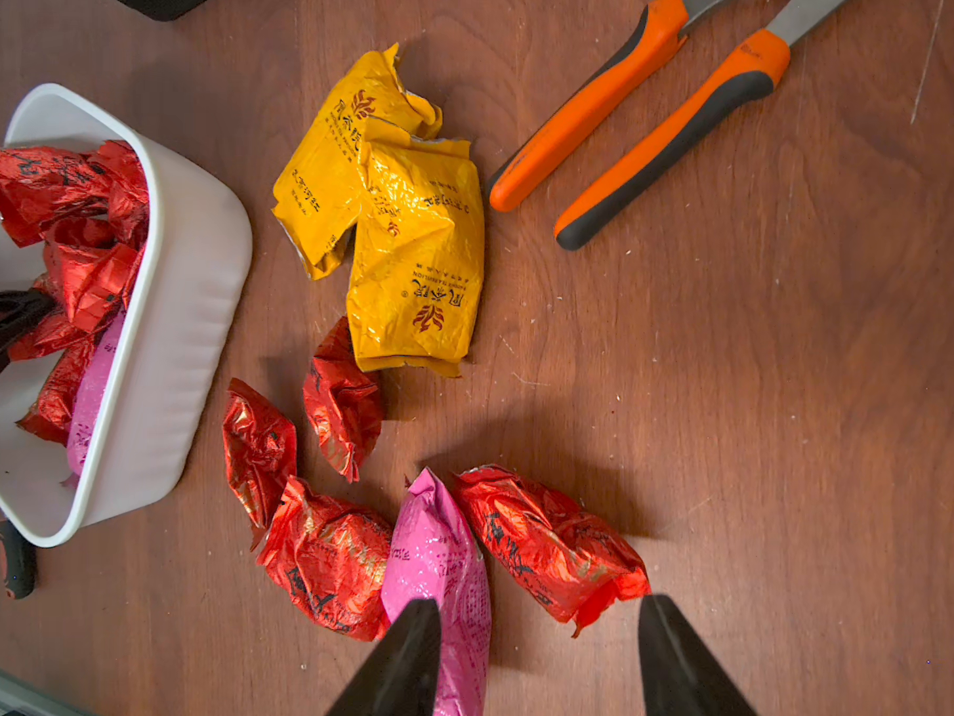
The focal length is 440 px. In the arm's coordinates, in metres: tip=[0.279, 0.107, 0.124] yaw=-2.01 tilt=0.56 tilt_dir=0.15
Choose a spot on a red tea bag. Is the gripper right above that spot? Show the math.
Red tea bag: pixel (565, 554)
Going straight down, the gripper lands at: (629, 492)
Gap right in the image ≈ -0.020 m
Gap up in the image ≈ -0.017 m
Image right, in the arm's axes = (cos(yaw), sin(yaw)) = (cos(-2.01), sin(-2.01)) = (-0.425, -0.905)
Image up, in the arm's axes = (-sin(yaw), cos(yaw)) = (0.905, -0.425)
Move = gap right × image right + gap up × image up = -0.020 × (-0.425, -0.905) + (-0.017) × (0.905, -0.425) = (-0.007, 0.025) m
Target = tip + move = (0.279, 0.107) + (-0.007, 0.025) = (0.272, 0.132) m
Distance to move = √((-0.007)² + 0.025²) = 0.026 m
Lined up (within 0.02 m)? 0.026 ≥ 0.02, so no
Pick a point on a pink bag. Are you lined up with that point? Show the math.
Pink bag: pixel (434, 559)
Going straight down, the gripper lands at: (629, 492)
Gap right in the image ≈ -0.076 m
Gap up in the image ≈ -0.024 m
Image right, in the arm's axes = (cos(yaw), sin(yaw)) = (cos(-2.01), sin(-2.01)) = (-0.425, -0.905)
Image up, in the arm's axes = (-sin(yaw), cos(yaw)) = (0.905, -0.425)
Move = gap right × image right + gap up × image up = -0.076 × (-0.425, -0.905) + (-0.024) × (0.905, -0.425) = (0.011, 0.079) m
Target = tip + move = (0.279, 0.107) + (0.011, 0.079) = (0.290, 0.186) m
Distance to move = √(0.011² + 0.079²) = 0.080 m
Lined up (within 0.02 m)? 0.080 ≥ 0.02, so no
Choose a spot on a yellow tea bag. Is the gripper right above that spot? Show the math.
Yellow tea bag: pixel (416, 280)
Going straight down, the gripper lands at: (629, 492)
Gap right in the image ≈ -0.084 m
Gap up in the image ≈ 0.088 m
Image right, in the arm's axes = (cos(yaw), sin(yaw)) = (cos(-2.01), sin(-2.01)) = (-0.425, -0.905)
Image up, in the arm's axes = (-sin(yaw), cos(yaw)) = (0.905, -0.425)
Move = gap right × image right + gap up × image up = -0.084 × (-0.425, -0.905) + 0.088 × (0.905, -0.425) = (0.115, 0.039) m
Target = tip + move = (0.279, 0.107) + (0.115, 0.039) = (0.394, 0.146) m
Distance to move = √(0.115² + 0.039²) = 0.121 m
Lined up (within 0.02 m)? 0.121 ≥ 0.02, so no
